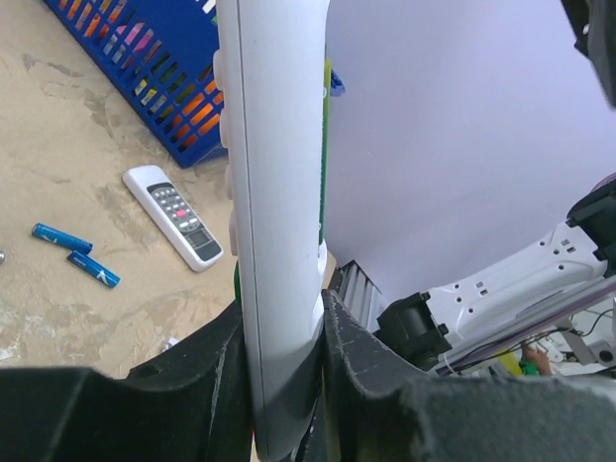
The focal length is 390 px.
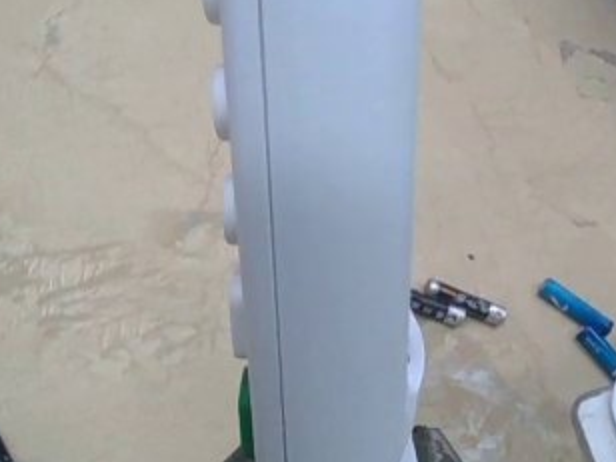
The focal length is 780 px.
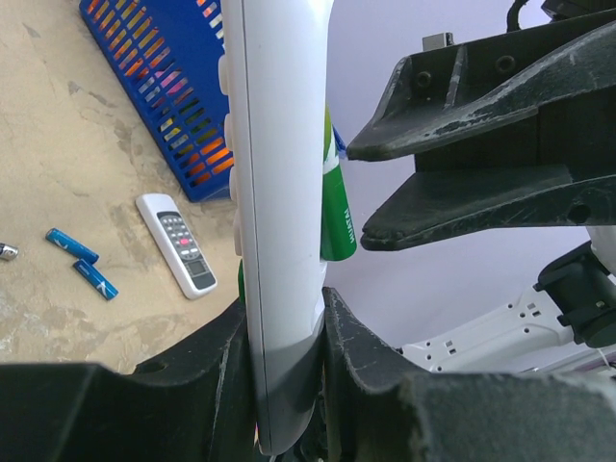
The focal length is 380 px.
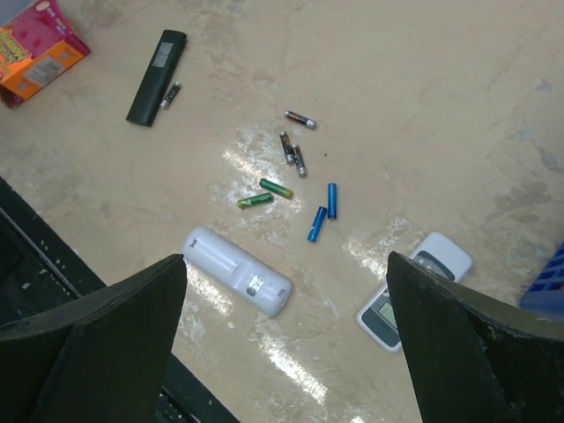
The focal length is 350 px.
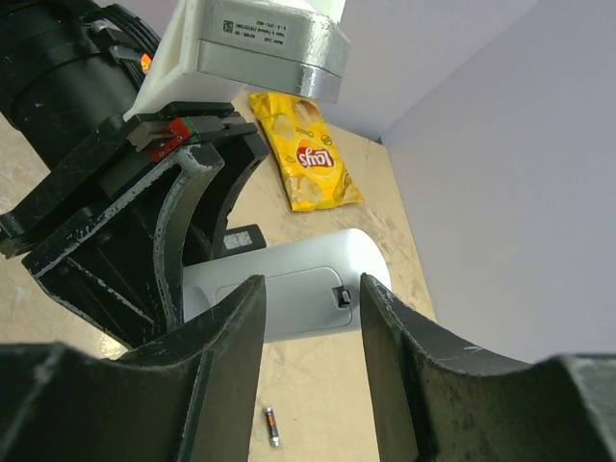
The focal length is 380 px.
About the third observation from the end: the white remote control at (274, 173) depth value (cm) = 7
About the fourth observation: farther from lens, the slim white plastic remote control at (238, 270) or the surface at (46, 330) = slim white plastic remote control at (238, 270)
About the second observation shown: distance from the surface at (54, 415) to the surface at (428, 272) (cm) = 19
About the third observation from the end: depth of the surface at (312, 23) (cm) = 7
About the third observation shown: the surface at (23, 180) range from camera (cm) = 31
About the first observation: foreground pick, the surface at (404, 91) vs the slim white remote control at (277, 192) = slim white remote control at (277, 192)
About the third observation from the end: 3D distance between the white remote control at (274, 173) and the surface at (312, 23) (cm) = 3
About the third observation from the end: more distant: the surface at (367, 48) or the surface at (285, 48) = surface at (367, 48)
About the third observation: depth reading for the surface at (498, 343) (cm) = 44
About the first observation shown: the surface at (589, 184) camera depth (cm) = 66
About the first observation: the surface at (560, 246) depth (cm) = 43
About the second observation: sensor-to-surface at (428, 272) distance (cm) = 39
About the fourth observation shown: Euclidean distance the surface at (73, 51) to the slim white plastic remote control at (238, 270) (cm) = 44
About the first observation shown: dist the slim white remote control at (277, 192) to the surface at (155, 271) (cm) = 34
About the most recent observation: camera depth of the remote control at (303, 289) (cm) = 16
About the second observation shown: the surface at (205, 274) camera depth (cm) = 35
